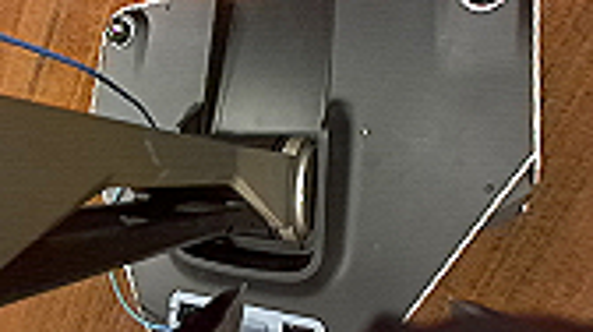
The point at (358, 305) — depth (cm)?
37.5cm.
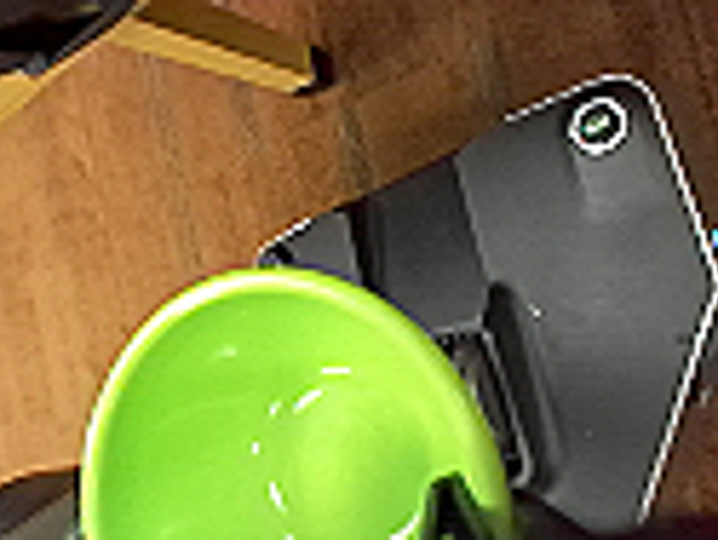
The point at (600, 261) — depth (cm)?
51.7cm.
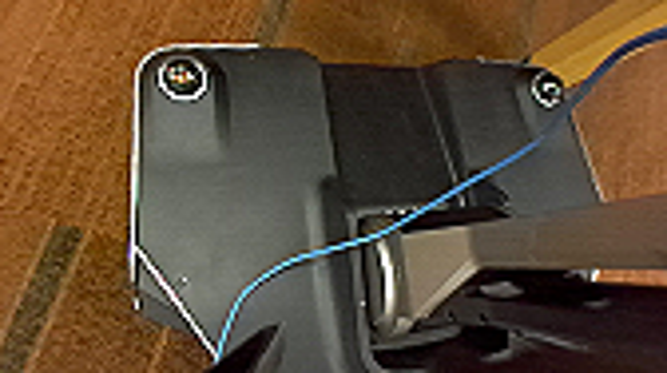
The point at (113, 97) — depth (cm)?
66.5cm.
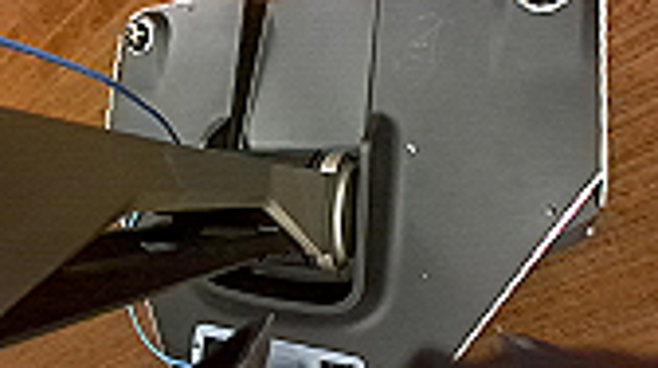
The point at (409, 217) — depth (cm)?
37.3cm.
